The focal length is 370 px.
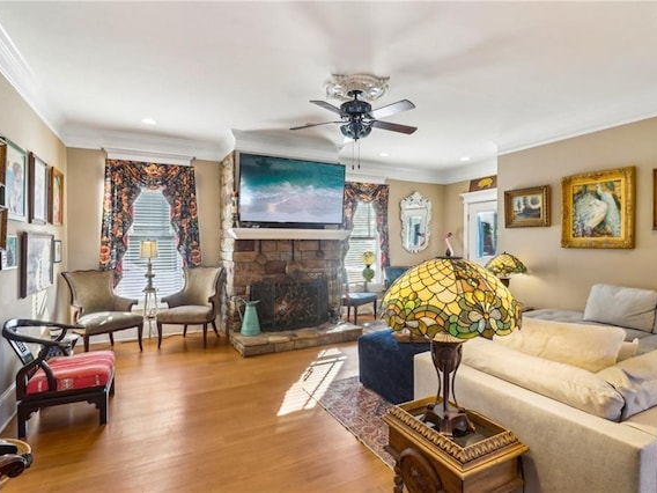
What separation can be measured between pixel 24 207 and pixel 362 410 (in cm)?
333

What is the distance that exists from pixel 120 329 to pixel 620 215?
5.67 meters

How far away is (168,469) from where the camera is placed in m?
2.29

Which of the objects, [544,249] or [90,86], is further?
[544,249]

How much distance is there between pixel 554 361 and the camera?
5.38 ft

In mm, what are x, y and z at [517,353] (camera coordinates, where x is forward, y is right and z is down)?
(1718, 894, 505)

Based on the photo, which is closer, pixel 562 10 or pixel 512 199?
pixel 562 10

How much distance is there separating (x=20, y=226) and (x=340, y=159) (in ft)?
14.1

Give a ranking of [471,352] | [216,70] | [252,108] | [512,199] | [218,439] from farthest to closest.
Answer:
[512,199], [252,108], [216,70], [218,439], [471,352]

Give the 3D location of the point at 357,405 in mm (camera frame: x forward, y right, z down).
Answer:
(3076, 249, 1318)

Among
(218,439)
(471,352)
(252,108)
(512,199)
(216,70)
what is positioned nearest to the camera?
(471,352)

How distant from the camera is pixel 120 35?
8.51ft

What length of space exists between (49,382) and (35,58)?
2.43 meters

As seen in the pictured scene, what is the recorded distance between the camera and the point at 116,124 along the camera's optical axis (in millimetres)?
4588

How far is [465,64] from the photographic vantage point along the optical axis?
293cm

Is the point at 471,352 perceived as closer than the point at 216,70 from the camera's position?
Yes

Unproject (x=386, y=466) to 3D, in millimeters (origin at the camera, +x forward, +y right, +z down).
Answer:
(2242, 357, 1335)

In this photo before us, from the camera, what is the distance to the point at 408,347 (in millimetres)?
3024

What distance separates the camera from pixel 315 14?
2.30m

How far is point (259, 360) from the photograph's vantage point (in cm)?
432

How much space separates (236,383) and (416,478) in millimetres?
2596

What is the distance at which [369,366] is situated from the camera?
3.35 meters

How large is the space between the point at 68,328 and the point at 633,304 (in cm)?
519
